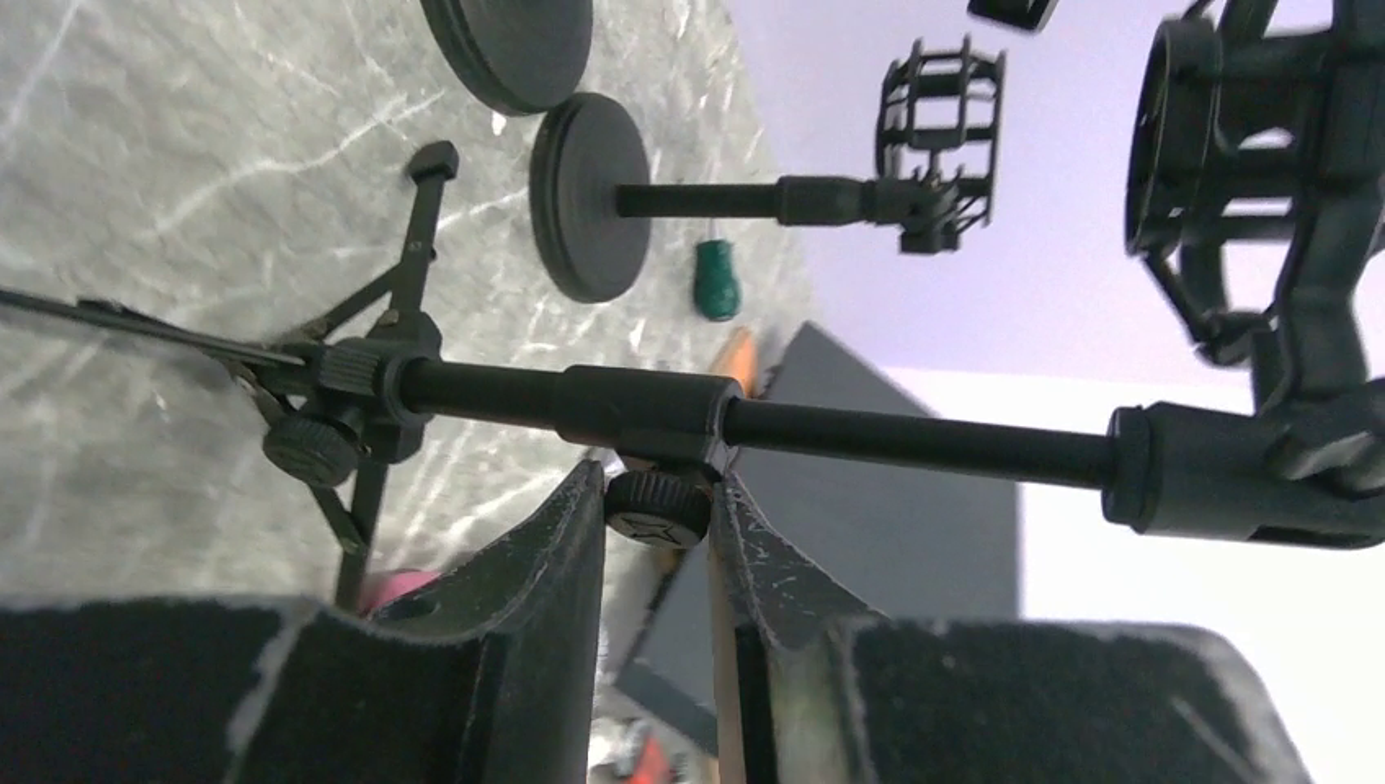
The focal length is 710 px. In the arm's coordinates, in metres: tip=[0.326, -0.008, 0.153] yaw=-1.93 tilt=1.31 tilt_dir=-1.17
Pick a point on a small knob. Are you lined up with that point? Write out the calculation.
Small knob: at (314, 453)
Where the gripper would land if lowered straight down: (661, 479)
Offset right in the picture ≈ -0.004 m
Offset up in the picture ≈ -0.003 m
Picture right, in the arm's axes = (cos(yaw), sin(yaw)) = (cos(-1.93), sin(-1.93)) = (-0.352, -0.936)
Picture up, in the arm's axes = (-sin(yaw), cos(yaw)) = (0.936, -0.352)
Move = offset right × picture right + offset up × picture up = -0.004 × (-0.352, -0.936) + (-0.003) × (0.936, -0.352) = (-0.001, 0.005) m
New position = tip + move = (0.326, -0.008) + (-0.001, 0.005) = (0.325, -0.003) m
Distance to move = √((-0.001)² + 0.005²) = 0.005 m
Lined up (within 0.02 m)? 0.005 < 0.02, so yes
